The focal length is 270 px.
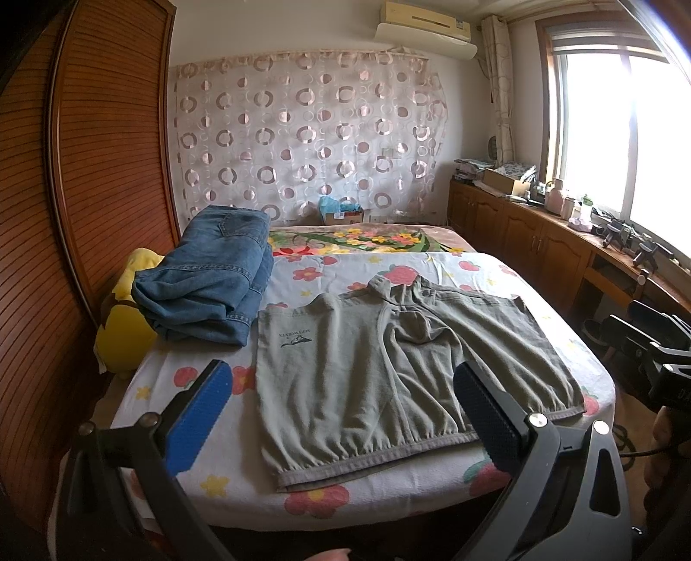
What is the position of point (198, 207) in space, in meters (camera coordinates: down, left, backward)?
(-0.666, 1.213, -1.921)

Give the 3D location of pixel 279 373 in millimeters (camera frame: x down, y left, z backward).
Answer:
(100, 73, -287)

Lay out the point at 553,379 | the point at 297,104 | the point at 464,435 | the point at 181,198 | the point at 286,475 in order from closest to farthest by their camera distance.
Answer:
1. the point at 286,475
2. the point at 464,435
3. the point at 553,379
4. the point at 297,104
5. the point at 181,198

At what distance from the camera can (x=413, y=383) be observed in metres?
0.266

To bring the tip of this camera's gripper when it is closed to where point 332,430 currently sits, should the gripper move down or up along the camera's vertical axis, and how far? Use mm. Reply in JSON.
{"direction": "down", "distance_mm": 99}

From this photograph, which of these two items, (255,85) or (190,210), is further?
(190,210)

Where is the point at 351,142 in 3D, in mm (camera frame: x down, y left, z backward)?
(-1144, -61, -1882)

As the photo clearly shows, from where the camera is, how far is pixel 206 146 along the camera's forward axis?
168.3cm

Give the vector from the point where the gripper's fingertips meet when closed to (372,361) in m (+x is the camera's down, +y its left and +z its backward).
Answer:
(0.050, -0.032, -0.161)

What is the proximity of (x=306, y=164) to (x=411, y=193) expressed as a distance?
2.943 feet

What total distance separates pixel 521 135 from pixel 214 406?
245.7cm

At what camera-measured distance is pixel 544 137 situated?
1.319 m

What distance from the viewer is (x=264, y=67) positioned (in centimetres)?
144.1

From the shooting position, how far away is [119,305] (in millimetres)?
455

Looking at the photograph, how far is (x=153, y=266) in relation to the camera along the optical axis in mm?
583

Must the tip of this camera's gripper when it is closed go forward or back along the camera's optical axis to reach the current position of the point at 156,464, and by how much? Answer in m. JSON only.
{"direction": "back", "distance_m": 0.088}

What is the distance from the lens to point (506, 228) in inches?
60.73

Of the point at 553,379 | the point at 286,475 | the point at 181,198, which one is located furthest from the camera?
the point at 181,198

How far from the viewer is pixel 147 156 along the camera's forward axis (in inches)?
31.35

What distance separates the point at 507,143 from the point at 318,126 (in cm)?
155.5

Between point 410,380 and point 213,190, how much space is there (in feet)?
7.091

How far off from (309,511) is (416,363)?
20.3 cm

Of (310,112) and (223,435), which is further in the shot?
(310,112)

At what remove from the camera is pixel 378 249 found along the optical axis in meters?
1.303

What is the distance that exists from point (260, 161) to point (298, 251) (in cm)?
107.1

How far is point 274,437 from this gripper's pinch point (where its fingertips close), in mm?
140

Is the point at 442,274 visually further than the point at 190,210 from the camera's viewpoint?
No
